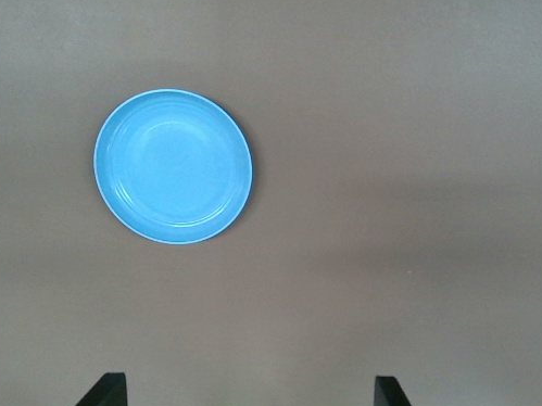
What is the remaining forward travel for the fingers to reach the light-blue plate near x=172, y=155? 0.398 meters.
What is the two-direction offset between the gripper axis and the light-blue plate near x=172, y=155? 0.128 meters left, then 0.112 meters up.
